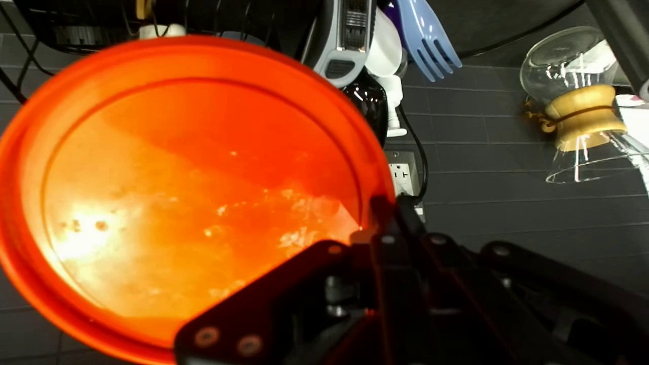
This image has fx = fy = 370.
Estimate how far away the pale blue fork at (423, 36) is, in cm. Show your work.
Actual size ≈ 2.4 cm
Edges: (406, 46), (442, 27)
Size in pixels = sqrt((442 - 406)^2 + (46 - 27)^2) = 41 px
Depth = focal length * actual size / size in pixels = 370 * 2.4 / 41 = 21.7 cm
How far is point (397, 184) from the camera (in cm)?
51.1
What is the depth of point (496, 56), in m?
0.590
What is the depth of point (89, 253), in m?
0.159
